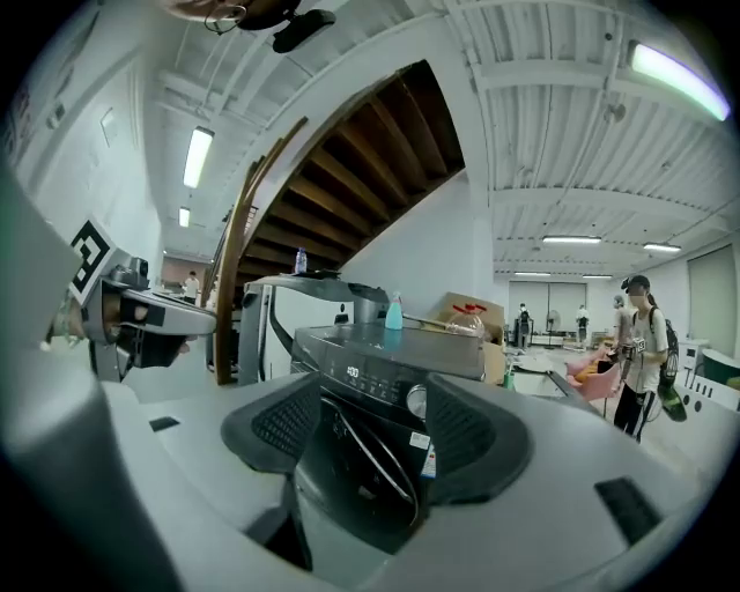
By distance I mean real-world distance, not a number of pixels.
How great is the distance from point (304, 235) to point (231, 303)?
1024mm

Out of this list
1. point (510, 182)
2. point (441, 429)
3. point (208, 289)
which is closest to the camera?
point (441, 429)

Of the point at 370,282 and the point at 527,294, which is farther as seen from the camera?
the point at 527,294

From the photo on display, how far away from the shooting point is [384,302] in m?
1.658

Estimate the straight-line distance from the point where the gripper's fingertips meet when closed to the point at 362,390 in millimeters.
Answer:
326

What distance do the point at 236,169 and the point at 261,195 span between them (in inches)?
26.14

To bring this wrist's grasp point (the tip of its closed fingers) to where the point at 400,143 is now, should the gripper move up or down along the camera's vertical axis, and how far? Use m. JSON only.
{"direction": "up", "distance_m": 1.281}

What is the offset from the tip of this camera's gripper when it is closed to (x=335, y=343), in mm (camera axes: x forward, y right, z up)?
(348, -86, -86)

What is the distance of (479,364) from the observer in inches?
12.68

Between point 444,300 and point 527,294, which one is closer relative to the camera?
point 444,300

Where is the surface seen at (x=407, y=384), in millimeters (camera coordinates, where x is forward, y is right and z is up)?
(330, 76, -189)

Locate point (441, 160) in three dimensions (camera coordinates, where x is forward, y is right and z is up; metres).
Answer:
(1.435, 0.705, 1.319)

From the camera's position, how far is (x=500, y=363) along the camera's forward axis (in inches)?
28.84

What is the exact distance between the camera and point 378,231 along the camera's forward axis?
2065 mm

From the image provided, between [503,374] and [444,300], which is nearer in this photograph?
[503,374]

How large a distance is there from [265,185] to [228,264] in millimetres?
1052

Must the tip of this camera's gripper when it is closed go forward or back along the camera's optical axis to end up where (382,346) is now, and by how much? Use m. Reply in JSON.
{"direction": "forward", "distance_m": 0.373}

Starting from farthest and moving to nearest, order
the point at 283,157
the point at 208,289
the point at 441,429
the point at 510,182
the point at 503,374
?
the point at 208,289 > the point at 510,182 > the point at 283,157 > the point at 503,374 > the point at 441,429

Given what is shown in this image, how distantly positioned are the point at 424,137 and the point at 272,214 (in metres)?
1.475

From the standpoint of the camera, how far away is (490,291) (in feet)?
6.938

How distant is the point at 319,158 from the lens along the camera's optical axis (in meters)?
1.077

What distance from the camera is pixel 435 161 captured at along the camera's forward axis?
1.471 meters

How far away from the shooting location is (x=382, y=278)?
206.7 centimetres

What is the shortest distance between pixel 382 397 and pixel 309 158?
139.9cm

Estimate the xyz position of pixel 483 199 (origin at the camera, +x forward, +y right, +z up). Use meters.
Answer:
(1.894, 1.480, 1.211)

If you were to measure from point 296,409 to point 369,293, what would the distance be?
4.927 feet

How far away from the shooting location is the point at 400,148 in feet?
4.018
